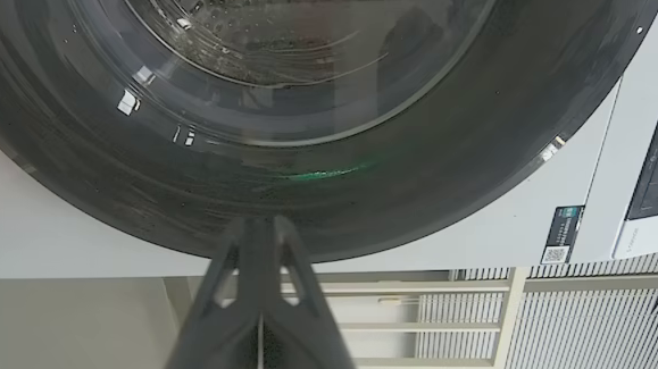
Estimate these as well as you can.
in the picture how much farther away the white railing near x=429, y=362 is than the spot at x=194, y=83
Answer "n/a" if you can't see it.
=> 153.4cm
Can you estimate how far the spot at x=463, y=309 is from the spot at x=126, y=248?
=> 157.8cm
